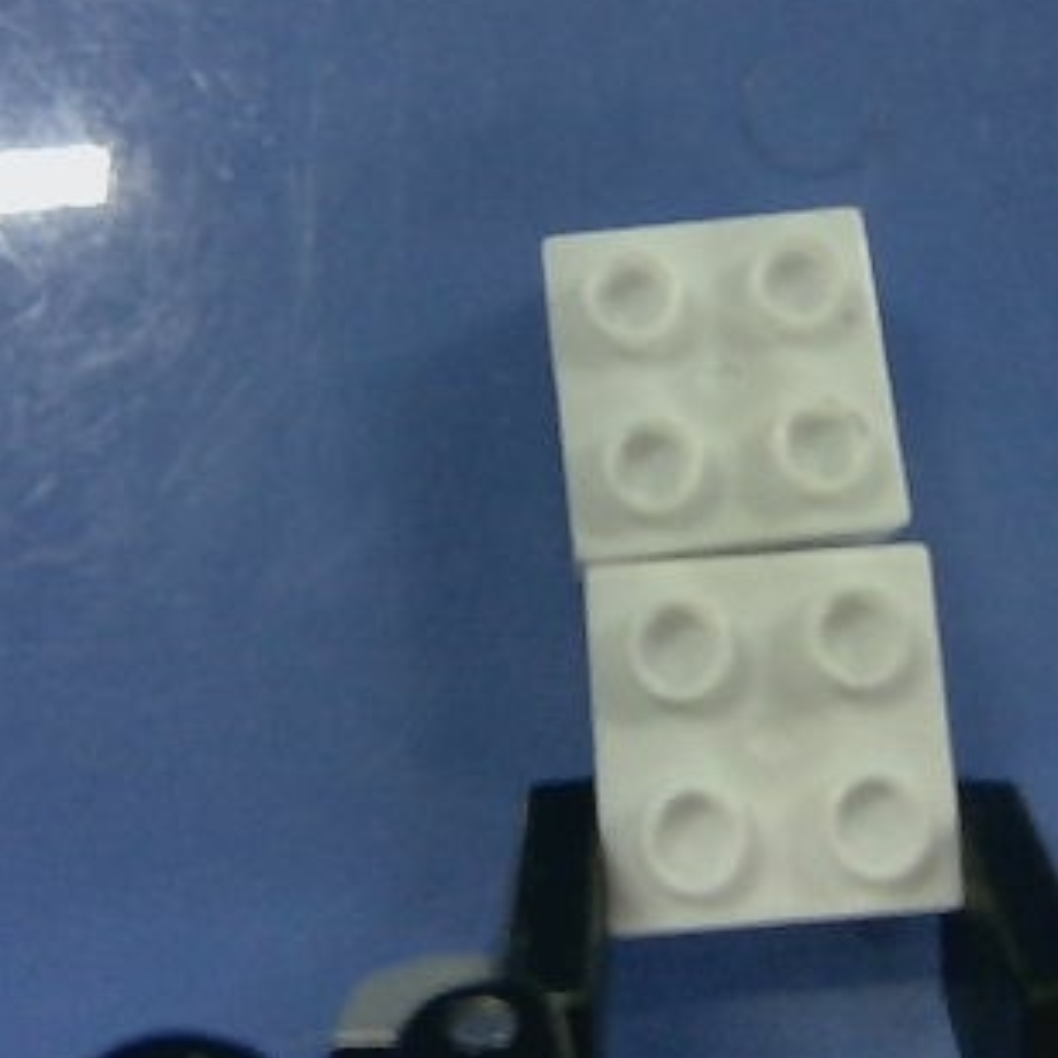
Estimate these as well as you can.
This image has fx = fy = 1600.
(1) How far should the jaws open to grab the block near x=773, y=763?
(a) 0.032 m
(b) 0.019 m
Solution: (a)
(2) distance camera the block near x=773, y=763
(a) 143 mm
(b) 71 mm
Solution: (a)
